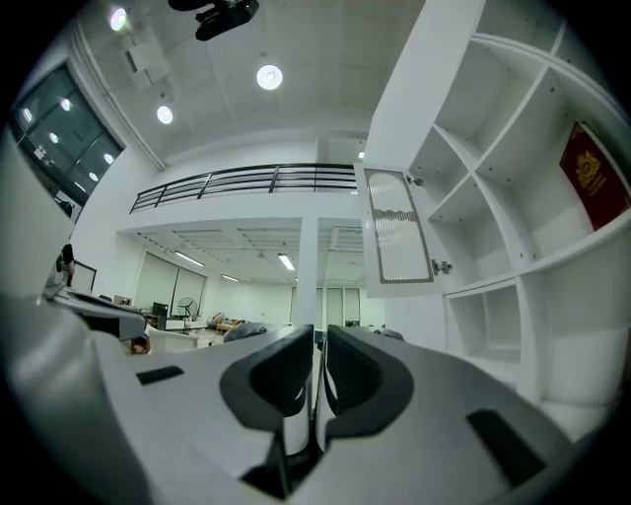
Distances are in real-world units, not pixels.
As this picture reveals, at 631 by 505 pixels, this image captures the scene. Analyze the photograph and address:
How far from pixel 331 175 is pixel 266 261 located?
9.888ft

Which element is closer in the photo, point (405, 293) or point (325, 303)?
point (405, 293)

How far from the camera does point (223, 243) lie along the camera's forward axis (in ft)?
10.736

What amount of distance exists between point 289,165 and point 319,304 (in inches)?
234.11

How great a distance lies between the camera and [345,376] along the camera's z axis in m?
0.081

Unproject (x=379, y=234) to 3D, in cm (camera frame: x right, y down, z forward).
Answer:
(23.3, -6.7, 54.3)

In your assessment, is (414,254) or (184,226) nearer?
(414,254)

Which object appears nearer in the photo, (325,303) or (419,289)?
(419,289)

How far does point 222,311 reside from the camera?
5.942 meters

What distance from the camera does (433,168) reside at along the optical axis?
0.630 metres

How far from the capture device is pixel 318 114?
121.65 inches

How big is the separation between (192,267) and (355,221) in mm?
6176

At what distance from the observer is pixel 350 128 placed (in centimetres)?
293.7

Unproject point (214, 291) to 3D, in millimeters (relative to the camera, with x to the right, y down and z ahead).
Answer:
(-4910, 1891, 6137)

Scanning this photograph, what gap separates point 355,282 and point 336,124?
569.4cm

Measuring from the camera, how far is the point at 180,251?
3679 millimetres

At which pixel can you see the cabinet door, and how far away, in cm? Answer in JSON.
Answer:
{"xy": [397, 226], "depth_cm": 55.3}

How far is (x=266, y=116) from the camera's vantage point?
10.192 feet
